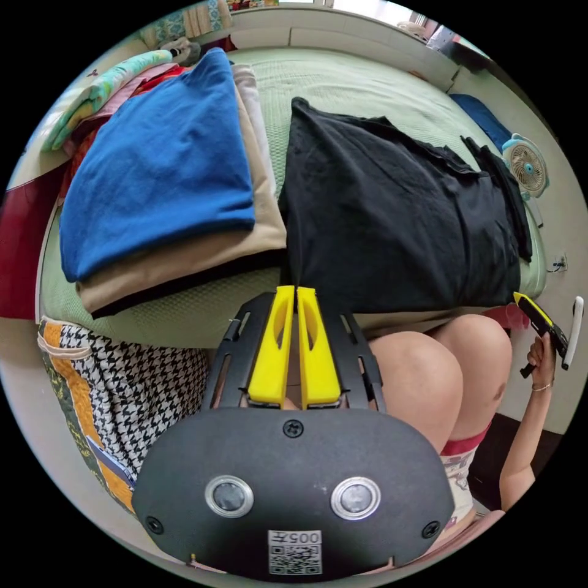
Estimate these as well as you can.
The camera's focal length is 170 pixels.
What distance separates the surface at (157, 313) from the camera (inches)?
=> 7.7
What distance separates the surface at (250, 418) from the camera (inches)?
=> 1.9
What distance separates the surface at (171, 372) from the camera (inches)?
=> 15.5
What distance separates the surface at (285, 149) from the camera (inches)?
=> 8.1
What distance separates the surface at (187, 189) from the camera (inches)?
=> 5.1
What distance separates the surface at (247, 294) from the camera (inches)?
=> 8.2
